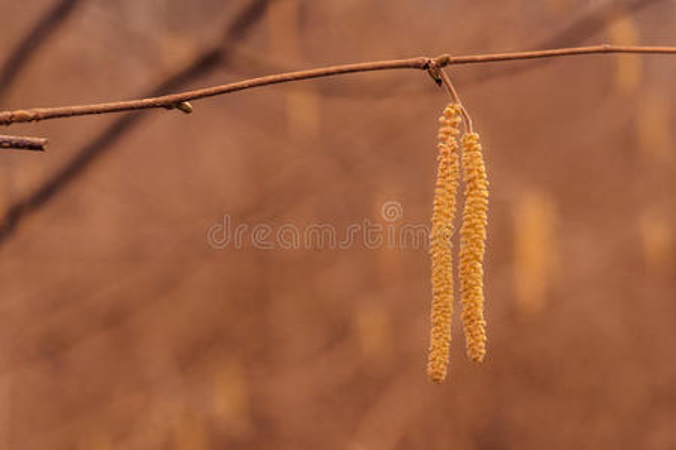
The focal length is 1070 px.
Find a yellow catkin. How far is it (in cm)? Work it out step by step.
Position in the image: (442, 242)
Opposite edges: (436, 380), (451, 104)
Apparent size = √((451 - 436)² + (380 - 104)²) = 276 px
True size ≈ 5.9 cm
Distance = focal length · true size / apparent size = 1070 · 5.9 / 276 = 22.9 cm
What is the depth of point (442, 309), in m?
0.229
